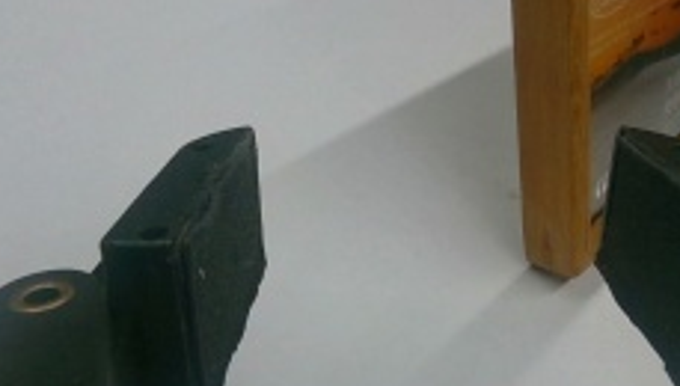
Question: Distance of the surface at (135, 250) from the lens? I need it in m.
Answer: About 0.076 m.

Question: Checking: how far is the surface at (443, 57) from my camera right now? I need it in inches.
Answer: The depth is 12.9 in.

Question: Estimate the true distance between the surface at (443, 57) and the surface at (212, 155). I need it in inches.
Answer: Straight line: 9.8 in.

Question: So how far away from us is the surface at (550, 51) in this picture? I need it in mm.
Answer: Somewhere near 192 mm.

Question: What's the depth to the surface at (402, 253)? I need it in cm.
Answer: Looks like 23.1 cm.

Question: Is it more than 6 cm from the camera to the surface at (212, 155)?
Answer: Yes.

